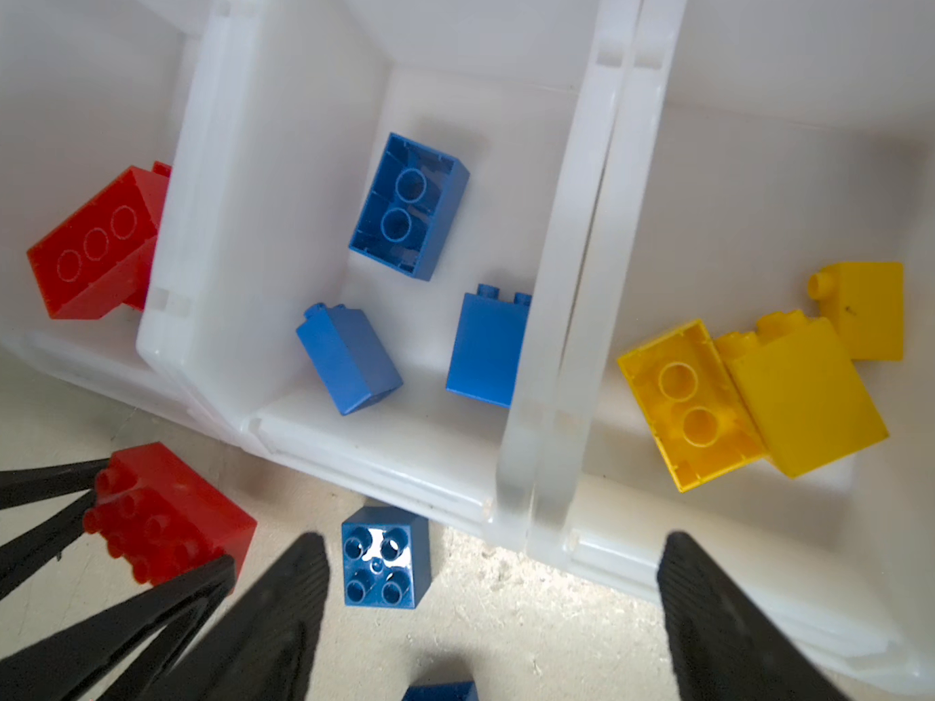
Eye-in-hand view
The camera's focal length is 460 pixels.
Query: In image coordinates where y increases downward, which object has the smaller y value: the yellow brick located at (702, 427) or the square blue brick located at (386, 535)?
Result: the yellow brick
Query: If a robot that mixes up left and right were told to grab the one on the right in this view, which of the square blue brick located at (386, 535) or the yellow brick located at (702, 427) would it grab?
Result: the square blue brick
